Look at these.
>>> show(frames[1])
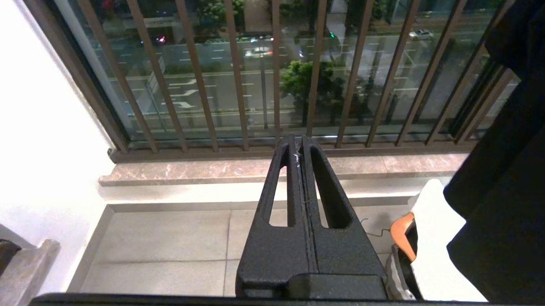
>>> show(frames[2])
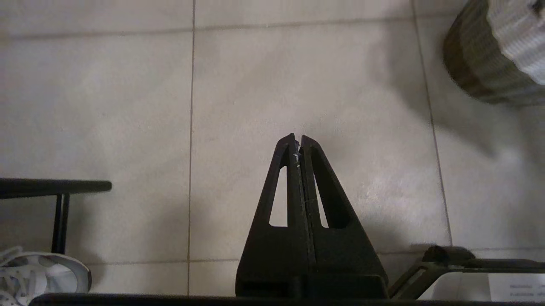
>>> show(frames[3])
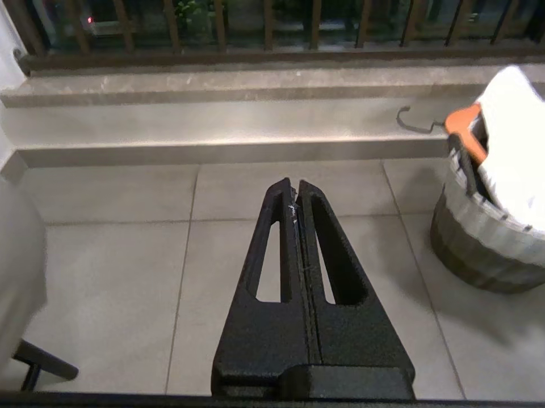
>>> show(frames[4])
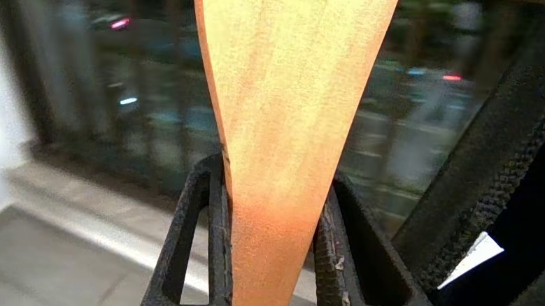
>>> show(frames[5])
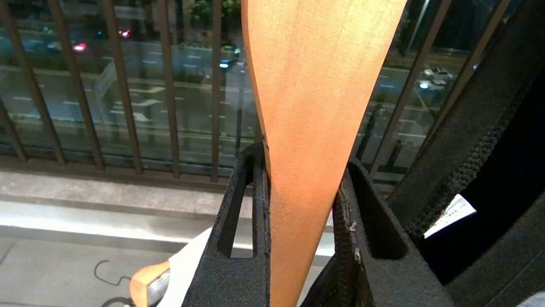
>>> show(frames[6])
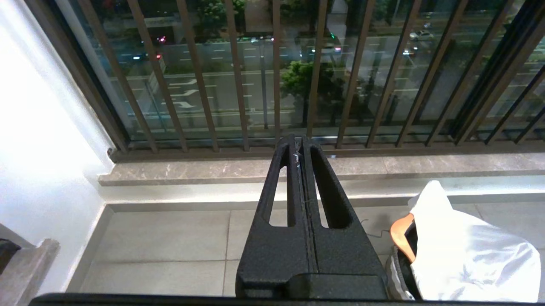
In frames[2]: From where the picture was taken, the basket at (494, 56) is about 501 millimeters away.
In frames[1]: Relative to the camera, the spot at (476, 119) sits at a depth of 1036 millimeters.
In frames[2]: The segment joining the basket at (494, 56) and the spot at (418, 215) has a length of 349 millimeters.
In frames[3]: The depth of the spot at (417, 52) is 1010 millimeters.
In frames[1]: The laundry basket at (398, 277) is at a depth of 807 millimeters.
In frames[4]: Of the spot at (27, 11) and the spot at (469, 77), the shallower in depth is the spot at (469, 77).
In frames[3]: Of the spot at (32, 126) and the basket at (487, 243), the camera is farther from the spot at (32, 126).
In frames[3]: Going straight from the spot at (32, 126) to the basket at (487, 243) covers 1204 millimeters.
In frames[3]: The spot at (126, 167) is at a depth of 1158 millimeters.
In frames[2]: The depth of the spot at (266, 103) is 681 millimeters.
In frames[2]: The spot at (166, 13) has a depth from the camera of 730 millimeters.
